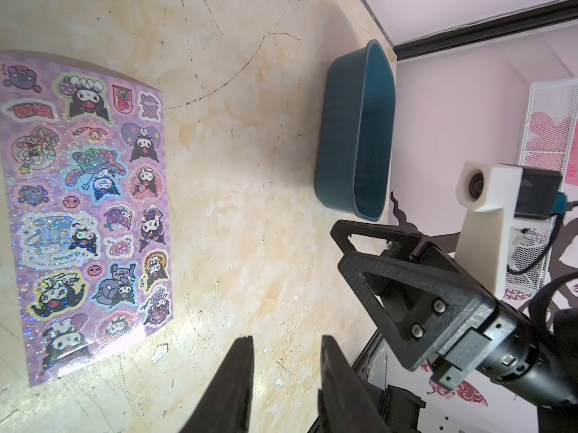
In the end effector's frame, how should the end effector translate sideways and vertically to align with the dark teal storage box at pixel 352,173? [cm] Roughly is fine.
right by 9; down by 3
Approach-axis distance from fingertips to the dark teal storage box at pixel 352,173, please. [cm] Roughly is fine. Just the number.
25
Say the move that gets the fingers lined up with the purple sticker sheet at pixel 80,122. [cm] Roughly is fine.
left by 12; up by 6
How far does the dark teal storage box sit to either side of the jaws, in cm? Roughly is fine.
right by 9
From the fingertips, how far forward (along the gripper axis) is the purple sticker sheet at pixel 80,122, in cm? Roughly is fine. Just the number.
9
